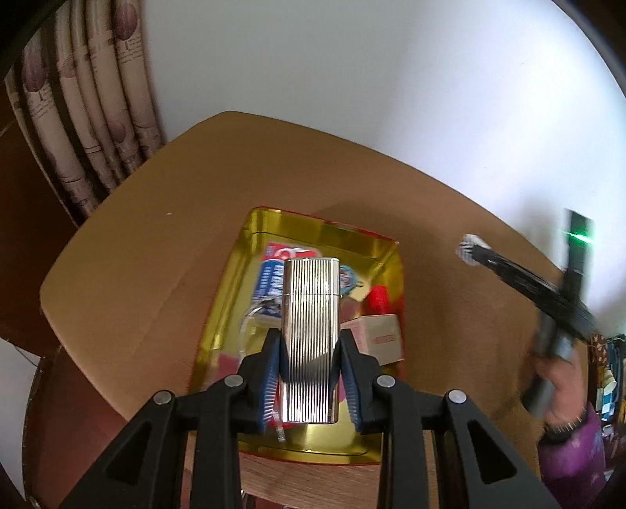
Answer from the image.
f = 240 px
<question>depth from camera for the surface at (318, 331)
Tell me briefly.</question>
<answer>In camera coordinates, the surface at (318, 331) has a depth of 10.9 cm.</answer>
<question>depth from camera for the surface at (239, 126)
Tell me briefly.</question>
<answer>In camera coordinates, the surface at (239, 126) has a depth of 47.5 cm.</answer>
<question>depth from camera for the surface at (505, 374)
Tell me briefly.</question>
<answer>In camera coordinates, the surface at (505, 374) has a depth of 25.6 cm.</answer>
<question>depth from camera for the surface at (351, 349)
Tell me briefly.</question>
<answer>In camera coordinates, the surface at (351, 349) has a depth of 9.9 cm.</answer>
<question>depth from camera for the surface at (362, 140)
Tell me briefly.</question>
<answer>In camera coordinates, the surface at (362, 140) has a depth of 48.2 cm.</answer>
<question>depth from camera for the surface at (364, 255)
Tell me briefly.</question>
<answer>In camera coordinates, the surface at (364, 255) has a depth of 30.2 cm.</answer>
